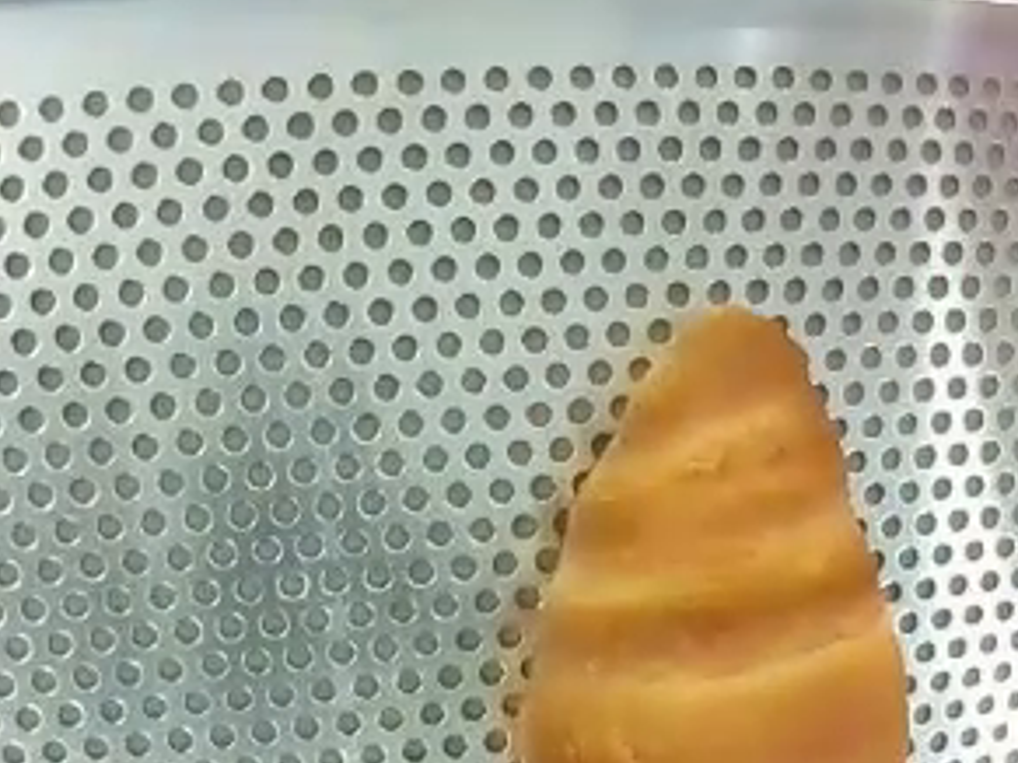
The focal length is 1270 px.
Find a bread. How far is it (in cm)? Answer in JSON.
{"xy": [708, 729], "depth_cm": 20.3}
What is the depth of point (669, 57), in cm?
23.0
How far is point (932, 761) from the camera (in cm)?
26.3
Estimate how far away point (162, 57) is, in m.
0.215
